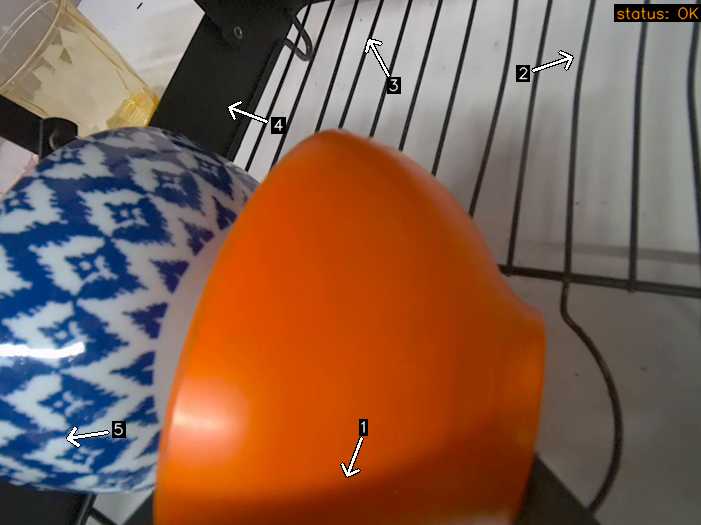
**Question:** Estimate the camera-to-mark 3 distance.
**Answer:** about 0.218 metres

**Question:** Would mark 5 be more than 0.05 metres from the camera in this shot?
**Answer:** yes

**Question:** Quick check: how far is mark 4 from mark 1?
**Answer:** about 0.204 metres

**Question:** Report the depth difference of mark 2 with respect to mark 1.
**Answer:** about 0.092 metres

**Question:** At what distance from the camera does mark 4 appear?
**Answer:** about 0.225 metres

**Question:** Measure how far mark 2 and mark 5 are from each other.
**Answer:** about 0.201 metres

